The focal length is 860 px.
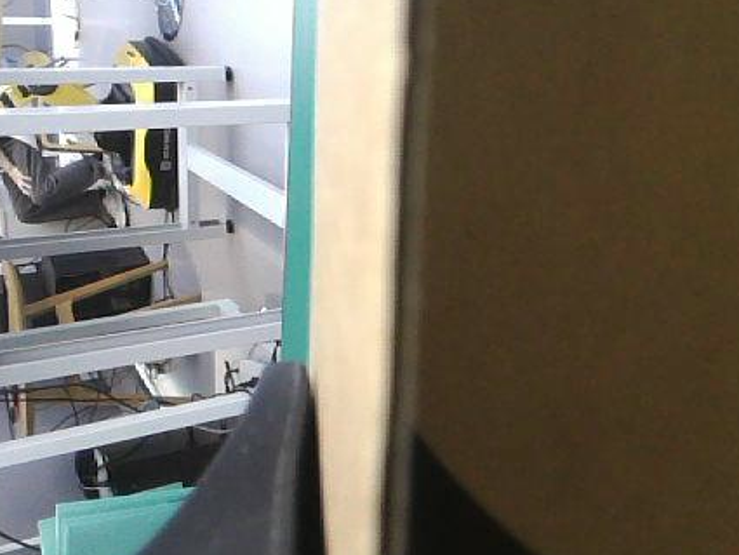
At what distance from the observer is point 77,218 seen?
13.616 ft

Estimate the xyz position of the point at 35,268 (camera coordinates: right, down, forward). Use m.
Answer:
(-1.391, -0.035, 3.528)

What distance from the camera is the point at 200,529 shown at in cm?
7.8

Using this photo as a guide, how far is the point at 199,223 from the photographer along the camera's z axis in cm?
325.6

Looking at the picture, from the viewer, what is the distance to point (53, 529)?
5.991 feet

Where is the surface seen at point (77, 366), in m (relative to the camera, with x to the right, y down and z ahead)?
(-0.696, 0.211, 2.044)

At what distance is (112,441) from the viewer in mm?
2101

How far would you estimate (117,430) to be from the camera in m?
2.10

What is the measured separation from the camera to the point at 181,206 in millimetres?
3305

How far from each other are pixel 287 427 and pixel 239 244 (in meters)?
2.91

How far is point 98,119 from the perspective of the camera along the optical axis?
179.8cm

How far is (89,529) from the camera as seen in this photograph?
5.715 feet

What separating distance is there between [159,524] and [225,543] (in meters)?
1.85

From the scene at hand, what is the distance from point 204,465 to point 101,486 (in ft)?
0.88

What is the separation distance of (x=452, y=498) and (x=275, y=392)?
0.098ft

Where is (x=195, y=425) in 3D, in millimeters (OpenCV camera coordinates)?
(-448, 379, 2235)
